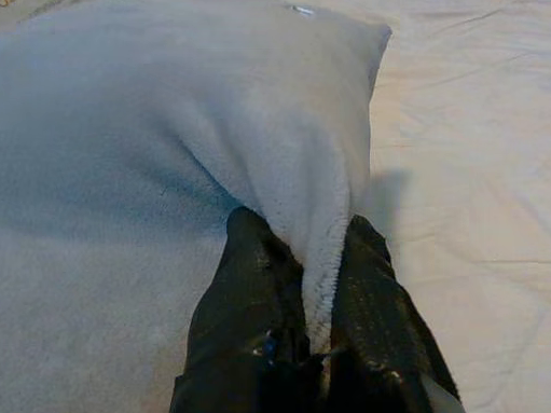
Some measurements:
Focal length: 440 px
**Question:** Distance, the point at (165, 180) to the point at (437, 163) in centimeters?
**Answer:** 35.5 centimetres.

**Question:** Give me the depth of the point at (78, 403). In centimeters, please.
**Answer:** 8.9 centimetres.

**Question:** Which is the closer of the two, the point at (174, 182) or the point at (536, 80)?
**Answer:** The point at (174, 182).

